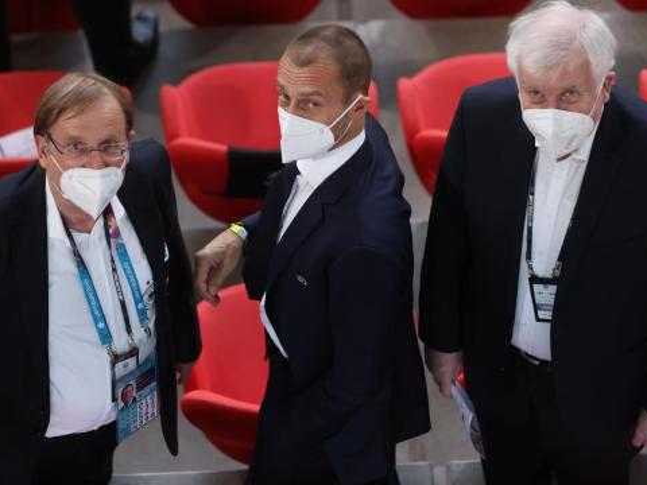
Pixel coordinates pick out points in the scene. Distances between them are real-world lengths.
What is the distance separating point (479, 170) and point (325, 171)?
42cm

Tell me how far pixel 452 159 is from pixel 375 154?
0.28 meters

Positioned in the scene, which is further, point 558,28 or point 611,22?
point 611,22

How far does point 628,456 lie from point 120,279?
4.24 ft

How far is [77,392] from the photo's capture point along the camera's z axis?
4917mm

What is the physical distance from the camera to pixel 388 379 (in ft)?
15.5

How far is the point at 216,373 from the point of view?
609 centimetres

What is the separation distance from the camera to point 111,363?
4.91 metres

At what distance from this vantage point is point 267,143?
875 centimetres

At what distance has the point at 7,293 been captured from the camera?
459 centimetres

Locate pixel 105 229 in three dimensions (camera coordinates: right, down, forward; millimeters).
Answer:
(-462, -27, 4831)

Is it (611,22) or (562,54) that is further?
(611,22)

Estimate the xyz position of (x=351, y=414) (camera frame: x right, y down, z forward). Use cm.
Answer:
(6, 36, 474)

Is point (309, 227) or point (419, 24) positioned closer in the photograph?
point (309, 227)

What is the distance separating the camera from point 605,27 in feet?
14.6

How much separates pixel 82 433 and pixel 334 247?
1.01 m

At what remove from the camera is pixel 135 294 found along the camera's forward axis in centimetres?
495

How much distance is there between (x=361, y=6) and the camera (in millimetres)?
11750

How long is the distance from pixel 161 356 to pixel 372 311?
0.95 metres

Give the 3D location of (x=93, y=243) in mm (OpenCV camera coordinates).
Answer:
(-480, 1, 4757)

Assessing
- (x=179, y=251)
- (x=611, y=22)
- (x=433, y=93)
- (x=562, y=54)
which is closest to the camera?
(x=562, y=54)

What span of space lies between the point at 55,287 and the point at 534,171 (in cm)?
104

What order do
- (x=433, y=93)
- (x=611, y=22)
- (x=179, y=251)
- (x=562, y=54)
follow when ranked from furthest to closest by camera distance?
(x=611, y=22), (x=433, y=93), (x=179, y=251), (x=562, y=54)
